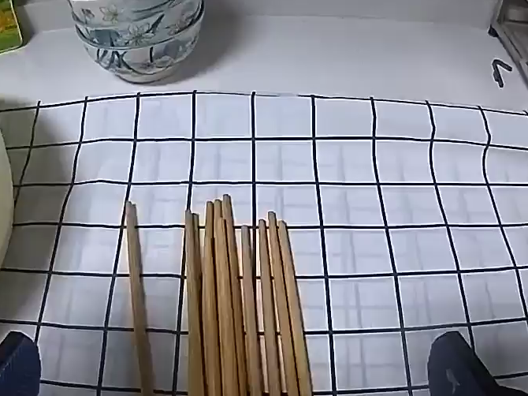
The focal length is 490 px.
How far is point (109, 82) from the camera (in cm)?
43.5
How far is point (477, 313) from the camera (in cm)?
28.8
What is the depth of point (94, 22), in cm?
35.7
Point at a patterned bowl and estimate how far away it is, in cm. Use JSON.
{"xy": [146, 62], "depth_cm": 38.8}
